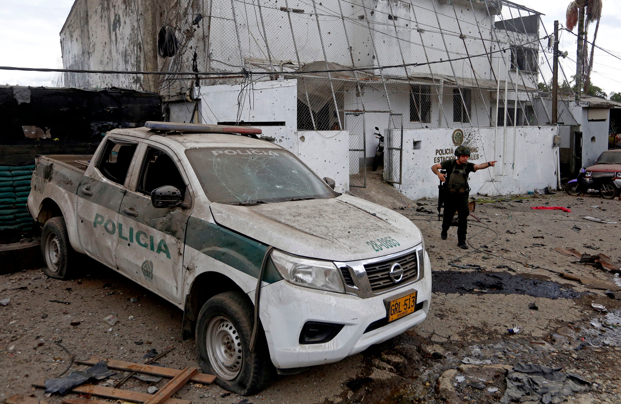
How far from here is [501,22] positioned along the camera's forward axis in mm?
22172

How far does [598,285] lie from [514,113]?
15393 millimetres

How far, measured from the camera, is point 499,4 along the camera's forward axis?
66.4ft

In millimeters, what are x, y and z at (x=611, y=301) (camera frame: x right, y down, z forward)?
(3521, 1170, 5039)

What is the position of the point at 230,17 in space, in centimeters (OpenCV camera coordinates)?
(-243, -564, 1318)

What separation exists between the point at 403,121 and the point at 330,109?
135 inches

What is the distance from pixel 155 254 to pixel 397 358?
2208mm

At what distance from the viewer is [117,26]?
1758cm

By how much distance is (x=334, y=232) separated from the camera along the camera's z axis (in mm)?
3092

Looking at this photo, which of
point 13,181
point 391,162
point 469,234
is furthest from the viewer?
point 391,162

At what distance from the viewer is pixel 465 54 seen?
63.6ft

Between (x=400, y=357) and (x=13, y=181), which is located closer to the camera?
(x=400, y=357)

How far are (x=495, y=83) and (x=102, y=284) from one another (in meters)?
19.3

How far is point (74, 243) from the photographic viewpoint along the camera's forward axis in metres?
4.73

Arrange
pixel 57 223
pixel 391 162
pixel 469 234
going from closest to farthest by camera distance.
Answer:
pixel 57 223
pixel 469 234
pixel 391 162

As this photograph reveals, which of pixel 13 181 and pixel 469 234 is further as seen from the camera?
pixel 469 234

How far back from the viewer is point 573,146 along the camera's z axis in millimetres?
19875

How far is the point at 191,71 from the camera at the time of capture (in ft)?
44.3

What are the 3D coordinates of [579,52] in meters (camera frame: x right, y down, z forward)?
(16.35, -9.12, 26.17)

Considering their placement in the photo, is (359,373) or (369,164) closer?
(359,373)

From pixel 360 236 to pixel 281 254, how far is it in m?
0.64

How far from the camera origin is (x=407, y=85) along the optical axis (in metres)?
17.2

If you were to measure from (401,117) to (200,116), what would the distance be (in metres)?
8.63
